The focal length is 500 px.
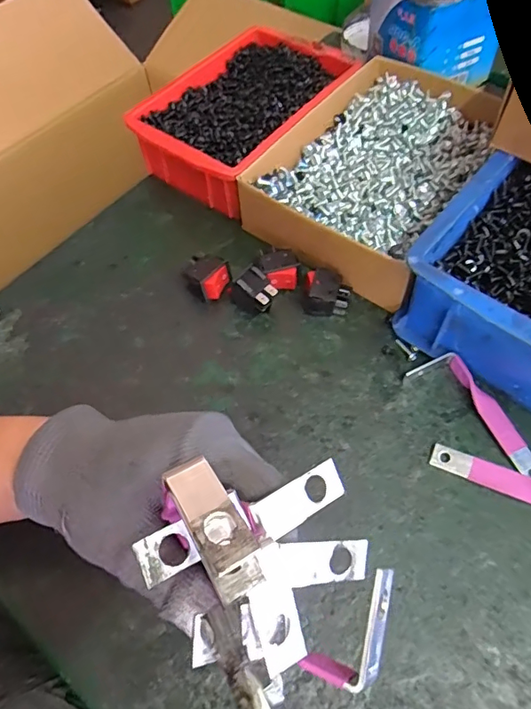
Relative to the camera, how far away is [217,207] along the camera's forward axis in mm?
449

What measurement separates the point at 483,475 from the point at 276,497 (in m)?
0.195

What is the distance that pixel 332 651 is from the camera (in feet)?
0.924

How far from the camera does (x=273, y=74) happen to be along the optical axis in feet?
1.585

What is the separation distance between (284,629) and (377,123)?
433mm

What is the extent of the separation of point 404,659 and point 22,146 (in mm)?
758

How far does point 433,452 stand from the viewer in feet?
1.099

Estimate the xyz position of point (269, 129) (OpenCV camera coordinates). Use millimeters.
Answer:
(3, -193, 431)

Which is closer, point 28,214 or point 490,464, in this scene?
point 490,464

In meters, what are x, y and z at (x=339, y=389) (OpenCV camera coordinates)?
(0.054, 0.025, 0.365)

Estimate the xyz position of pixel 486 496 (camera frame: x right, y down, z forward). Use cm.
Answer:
(14.1, 9.1, 32.2)

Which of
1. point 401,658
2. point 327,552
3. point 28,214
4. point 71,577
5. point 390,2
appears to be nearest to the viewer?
point 327,552

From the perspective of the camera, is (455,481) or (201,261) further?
(201,261)

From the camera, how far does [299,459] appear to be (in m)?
0.339

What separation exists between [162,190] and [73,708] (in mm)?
411

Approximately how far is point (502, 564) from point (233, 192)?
33.0 cm

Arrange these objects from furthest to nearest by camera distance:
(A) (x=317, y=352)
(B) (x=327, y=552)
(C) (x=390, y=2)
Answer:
(C) (x=390, y=2) → (A) (x=317, y=352) → (B) (x=327, y=552)

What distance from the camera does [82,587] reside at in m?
0.305

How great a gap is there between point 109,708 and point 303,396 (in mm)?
217

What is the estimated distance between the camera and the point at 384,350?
1.241ft

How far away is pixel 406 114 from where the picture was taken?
0.465m

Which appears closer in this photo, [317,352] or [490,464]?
[490,464]

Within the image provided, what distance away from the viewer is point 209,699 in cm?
27.2
